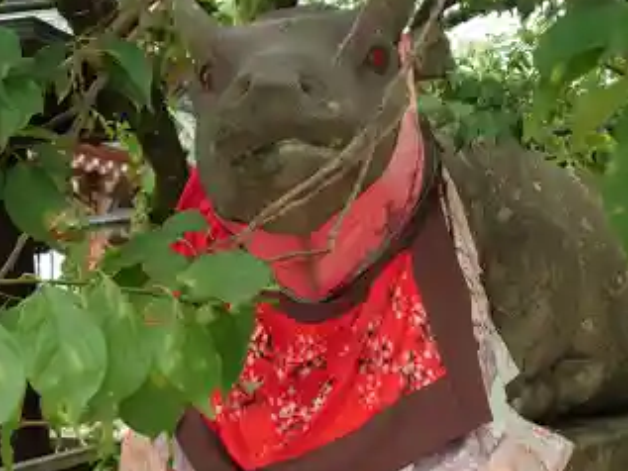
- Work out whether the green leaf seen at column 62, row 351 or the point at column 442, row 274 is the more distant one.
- The point at column 442, row 274
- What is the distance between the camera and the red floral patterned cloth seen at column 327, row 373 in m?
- ~1.50 m
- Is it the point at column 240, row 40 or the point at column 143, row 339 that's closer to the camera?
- The point at column 143, row 339
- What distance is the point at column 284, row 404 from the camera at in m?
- ~1.50 m
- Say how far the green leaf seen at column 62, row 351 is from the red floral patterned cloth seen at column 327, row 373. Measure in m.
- ~0.59 m
